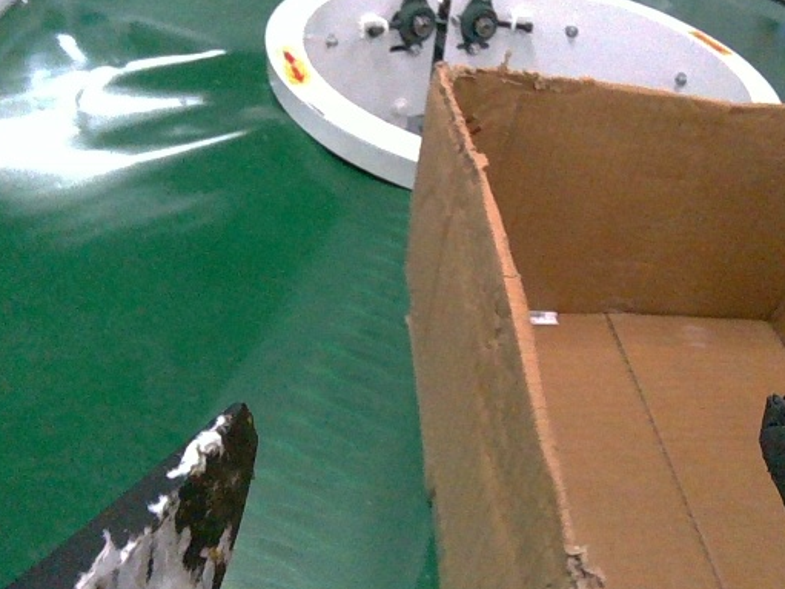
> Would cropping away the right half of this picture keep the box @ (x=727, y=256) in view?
no
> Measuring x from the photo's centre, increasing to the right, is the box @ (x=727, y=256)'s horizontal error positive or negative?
positive
